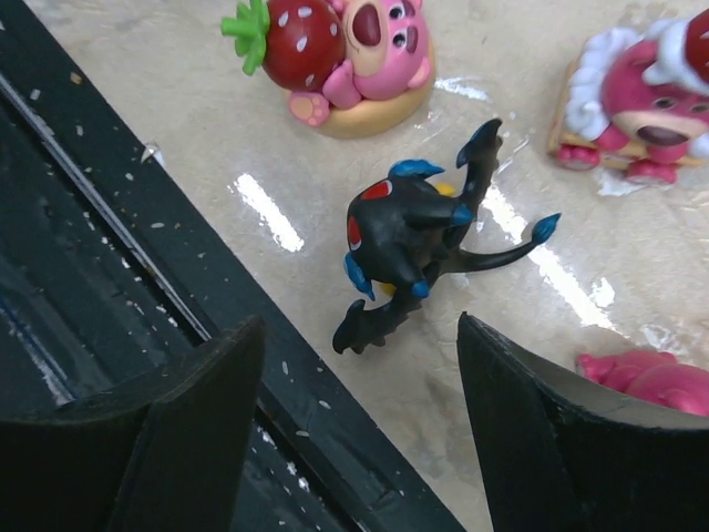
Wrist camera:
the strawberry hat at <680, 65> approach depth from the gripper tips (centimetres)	3.1
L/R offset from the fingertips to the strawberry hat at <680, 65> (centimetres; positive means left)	-8.4
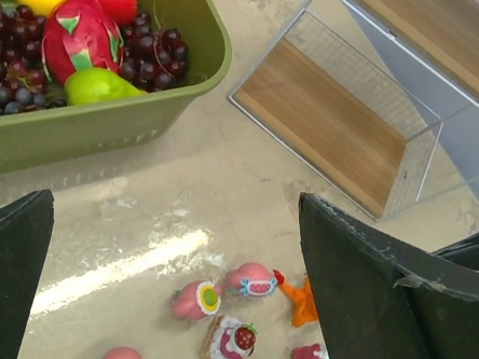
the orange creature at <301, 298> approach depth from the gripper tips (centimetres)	10.7
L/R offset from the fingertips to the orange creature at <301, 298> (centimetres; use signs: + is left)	-13.8
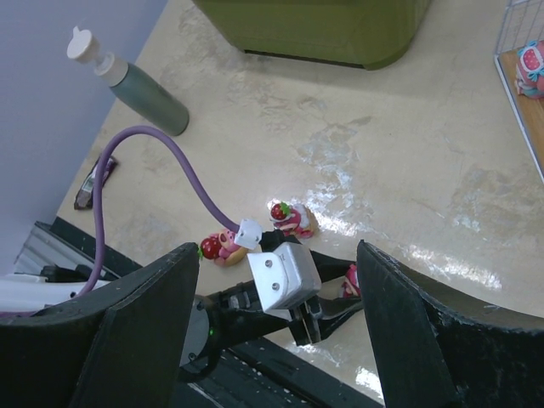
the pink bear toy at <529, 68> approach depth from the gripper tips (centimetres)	25.5
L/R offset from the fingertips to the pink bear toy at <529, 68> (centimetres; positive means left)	-26.5
